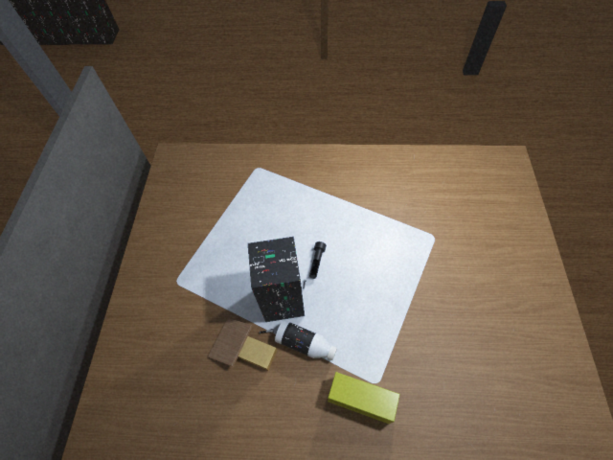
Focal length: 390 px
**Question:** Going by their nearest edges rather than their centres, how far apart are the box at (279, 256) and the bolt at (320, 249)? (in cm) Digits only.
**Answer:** 2.5

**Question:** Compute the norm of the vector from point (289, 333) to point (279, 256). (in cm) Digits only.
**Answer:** 20.1

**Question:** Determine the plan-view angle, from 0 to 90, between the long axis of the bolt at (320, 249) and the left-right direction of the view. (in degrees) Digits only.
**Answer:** 77

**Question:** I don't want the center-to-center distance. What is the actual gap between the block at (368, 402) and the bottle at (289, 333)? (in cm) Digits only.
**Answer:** 3.1

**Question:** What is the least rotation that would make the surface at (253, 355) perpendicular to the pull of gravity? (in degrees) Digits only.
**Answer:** 1

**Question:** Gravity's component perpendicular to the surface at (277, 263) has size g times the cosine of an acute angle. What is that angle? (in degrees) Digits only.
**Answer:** 0

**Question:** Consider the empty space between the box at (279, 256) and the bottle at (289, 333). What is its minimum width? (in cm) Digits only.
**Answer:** 1.0

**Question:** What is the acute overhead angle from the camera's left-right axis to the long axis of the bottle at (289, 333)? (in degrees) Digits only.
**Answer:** 23

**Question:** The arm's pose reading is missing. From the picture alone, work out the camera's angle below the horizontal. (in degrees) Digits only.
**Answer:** 60

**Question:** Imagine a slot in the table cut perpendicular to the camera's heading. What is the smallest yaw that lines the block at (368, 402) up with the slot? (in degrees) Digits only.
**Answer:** 19

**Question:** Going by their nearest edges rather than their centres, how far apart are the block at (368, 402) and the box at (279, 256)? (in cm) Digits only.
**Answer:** 15.5

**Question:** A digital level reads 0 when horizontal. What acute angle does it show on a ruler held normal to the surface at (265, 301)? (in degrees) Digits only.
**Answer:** 0

